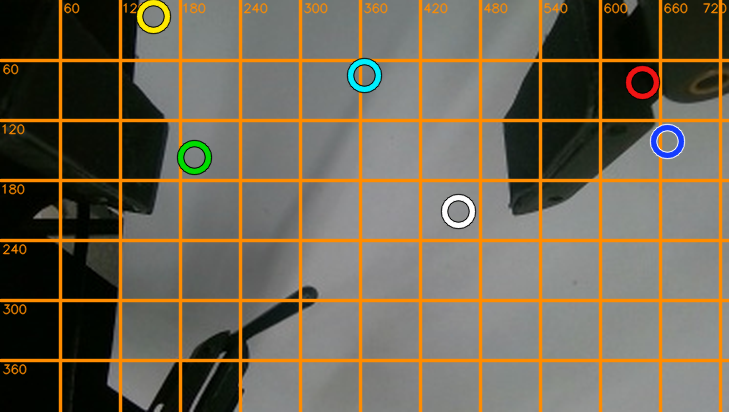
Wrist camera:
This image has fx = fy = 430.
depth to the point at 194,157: 258 mm
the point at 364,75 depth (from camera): 192 mm
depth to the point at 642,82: 64 mm
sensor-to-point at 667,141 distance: 159 mm
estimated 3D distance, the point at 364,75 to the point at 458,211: 80 mm
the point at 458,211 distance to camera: 210 mm
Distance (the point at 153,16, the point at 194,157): 79 mm
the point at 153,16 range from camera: 218 mm
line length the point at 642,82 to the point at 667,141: 121 mm
